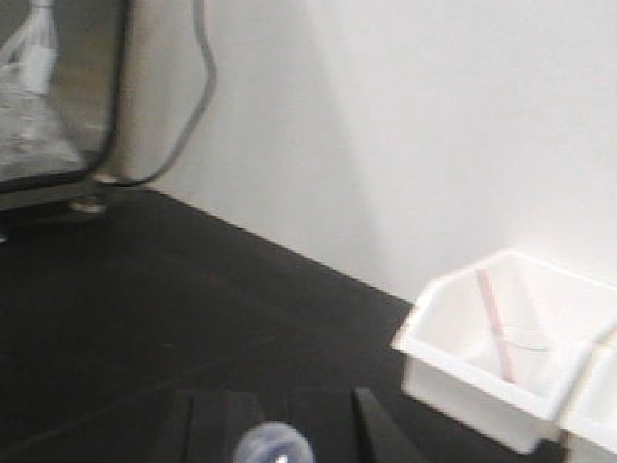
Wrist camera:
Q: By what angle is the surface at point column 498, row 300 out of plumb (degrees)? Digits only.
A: 23
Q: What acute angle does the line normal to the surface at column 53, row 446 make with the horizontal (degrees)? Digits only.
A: 90
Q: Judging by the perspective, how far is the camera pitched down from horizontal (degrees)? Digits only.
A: 18
